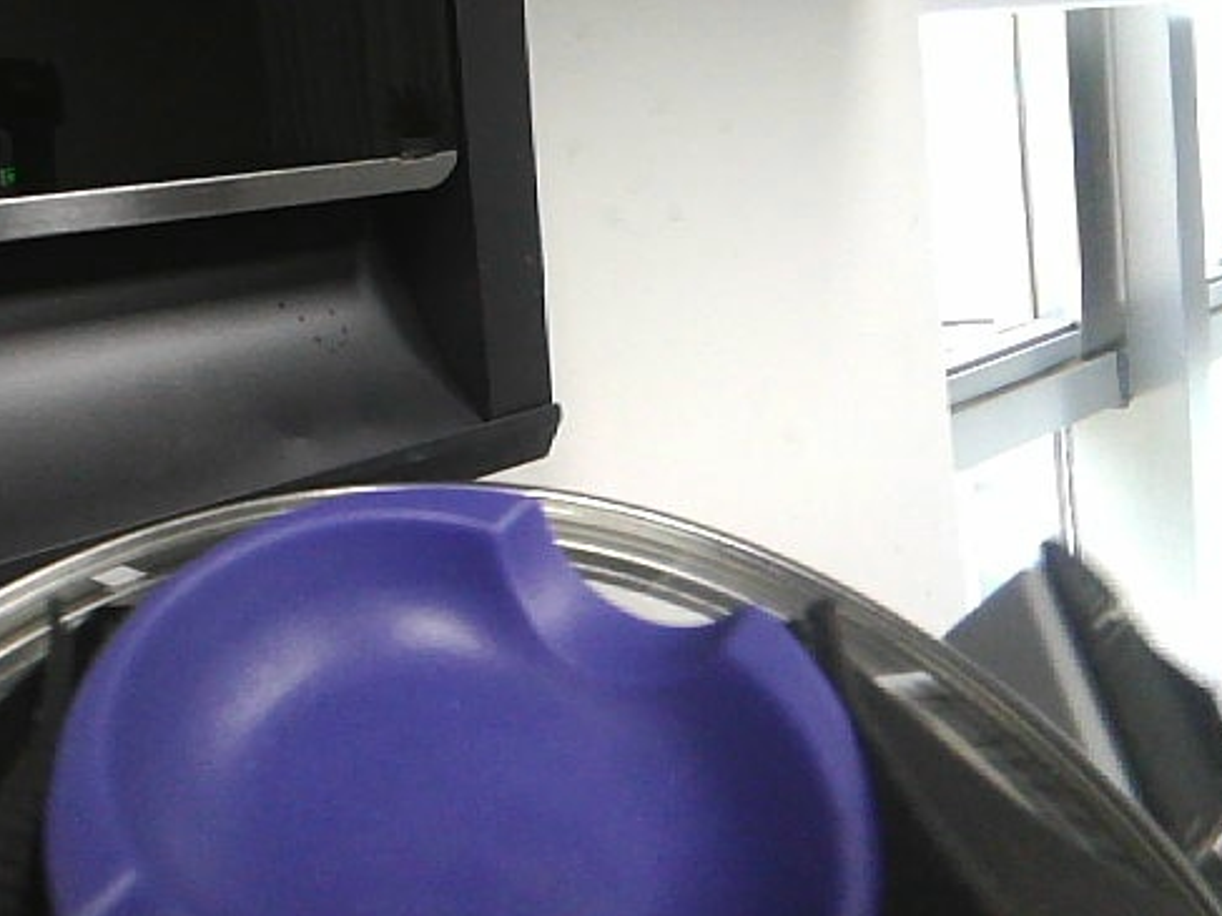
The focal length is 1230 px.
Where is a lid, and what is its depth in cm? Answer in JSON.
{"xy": [375, 761], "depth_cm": 8.8}
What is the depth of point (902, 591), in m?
0.739
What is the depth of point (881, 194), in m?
0.709
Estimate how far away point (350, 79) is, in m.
0.464
